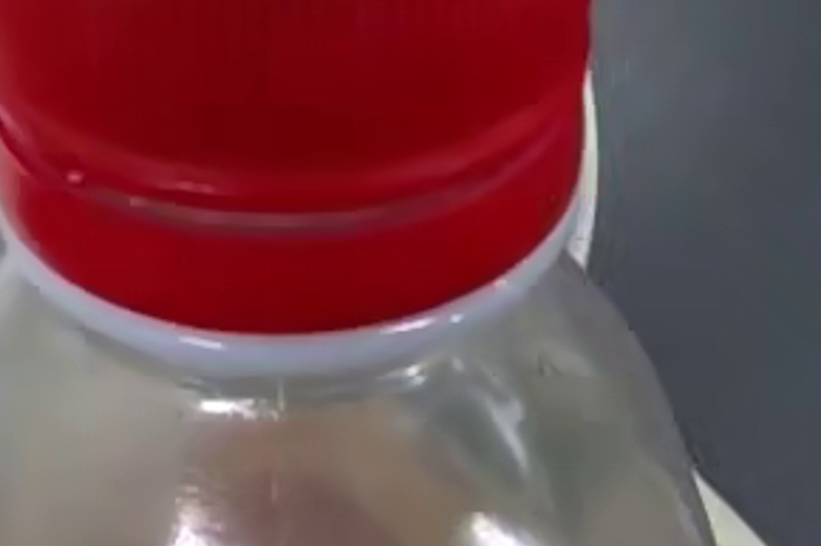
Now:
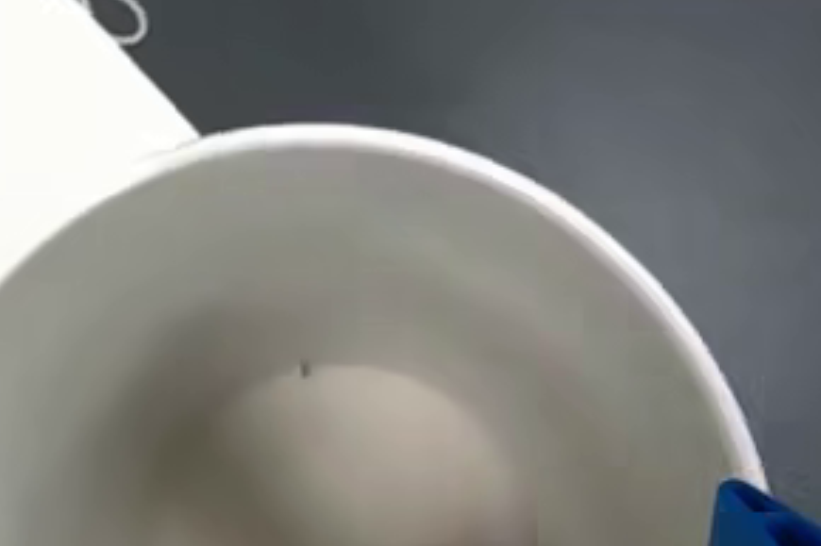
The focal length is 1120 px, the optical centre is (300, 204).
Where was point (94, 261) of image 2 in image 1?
out of view
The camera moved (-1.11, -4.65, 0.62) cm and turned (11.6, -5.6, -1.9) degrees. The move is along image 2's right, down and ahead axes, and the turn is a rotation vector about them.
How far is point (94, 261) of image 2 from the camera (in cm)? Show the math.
In image 1: out of view, so can't triangulate
Depth by eye ≈ 29.6 cm
